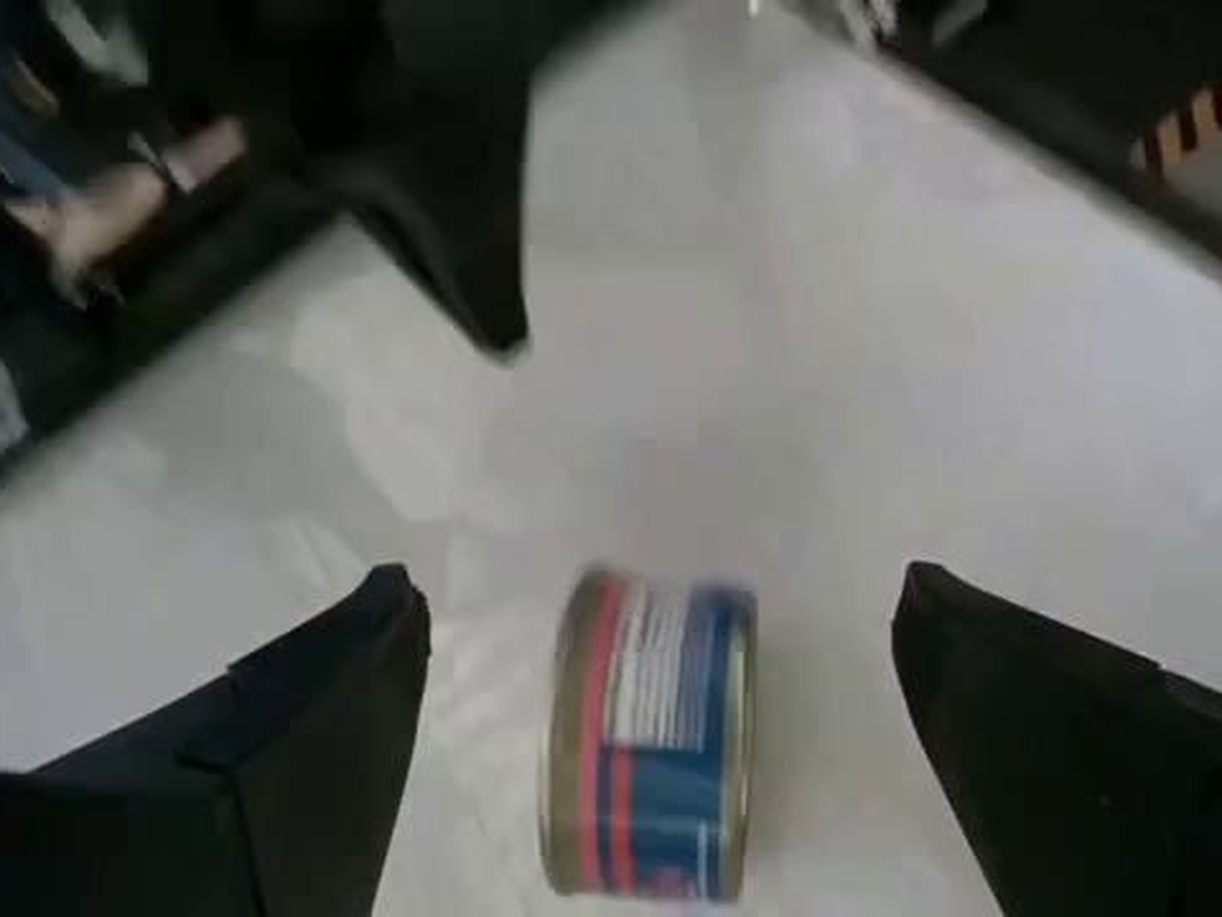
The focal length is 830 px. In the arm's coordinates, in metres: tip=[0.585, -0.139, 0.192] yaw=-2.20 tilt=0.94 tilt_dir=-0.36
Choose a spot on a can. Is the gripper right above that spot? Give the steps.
Can: pixel (645, 760)
Going straight down, the gripper lands at: (809, 798)
Offset right in the image ~ -0.024 m
Offset up in the image ~ -0.003 m
Image right, in the arm's axes = (cos(yaw), sin(yaw)) = (cos(-2.20), sin(-2.20)) = (-0.589, -0.808)
Image up, in the arm's axes = (-sin(yaw), cos(yaw)) = (0.808, -0.589)
Move = offset right * image right + offset up * image up = -0.024 * (-0.589, -0.808) + (-0.003) * (0.808, -0.589) = (0.012, 0.021) m
Target = tip + move = (0.585, -0.139) + (0.012, 0.021) = (0.597, -0.118) m
Length of the move = sqrt(0.012**2 + 0.021**2) = 0.024 m
Lined up (within 0.02 m)? 0.024 >= 0.02, so no
